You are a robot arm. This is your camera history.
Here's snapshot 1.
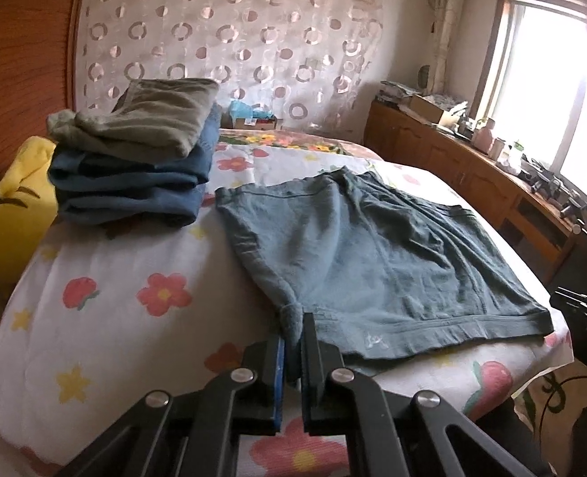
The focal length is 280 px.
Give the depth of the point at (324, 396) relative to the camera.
7.1 centimeters
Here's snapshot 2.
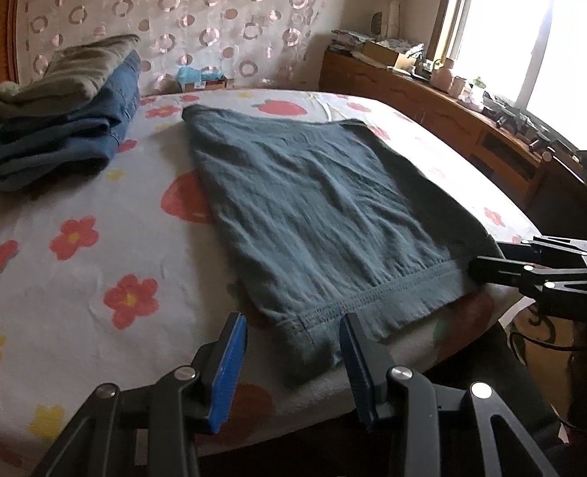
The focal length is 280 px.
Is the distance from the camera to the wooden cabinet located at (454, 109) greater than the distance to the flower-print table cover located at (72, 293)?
Yep
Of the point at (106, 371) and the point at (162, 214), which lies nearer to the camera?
The point at (106, 371)
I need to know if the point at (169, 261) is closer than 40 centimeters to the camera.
Yep
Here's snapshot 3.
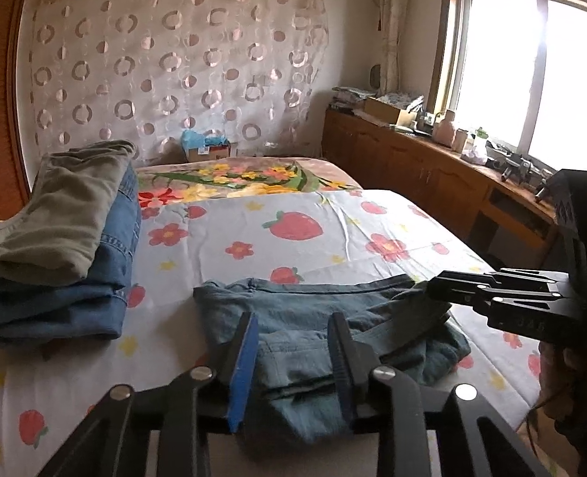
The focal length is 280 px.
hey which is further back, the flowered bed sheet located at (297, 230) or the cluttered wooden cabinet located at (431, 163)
The cluttered wooden cabinet
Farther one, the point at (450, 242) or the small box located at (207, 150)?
The small box located at (207, 150)
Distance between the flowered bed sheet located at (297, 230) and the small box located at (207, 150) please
161.6 centimeters
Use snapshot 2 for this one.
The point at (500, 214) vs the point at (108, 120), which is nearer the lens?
The point at (108, 120)
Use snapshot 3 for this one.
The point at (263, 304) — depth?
24.2 centimeters
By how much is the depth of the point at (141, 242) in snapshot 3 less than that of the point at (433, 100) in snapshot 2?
95.4 centimeters
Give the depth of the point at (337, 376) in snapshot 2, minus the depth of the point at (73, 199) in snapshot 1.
-7.3 centimeters
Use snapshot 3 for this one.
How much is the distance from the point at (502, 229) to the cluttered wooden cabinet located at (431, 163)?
62.5 centimeters
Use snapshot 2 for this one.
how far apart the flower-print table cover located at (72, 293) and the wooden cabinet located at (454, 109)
161.2 centimeters
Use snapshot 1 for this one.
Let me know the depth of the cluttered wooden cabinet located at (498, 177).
114.7 centimeters
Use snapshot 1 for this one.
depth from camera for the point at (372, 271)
25.0 centimeters
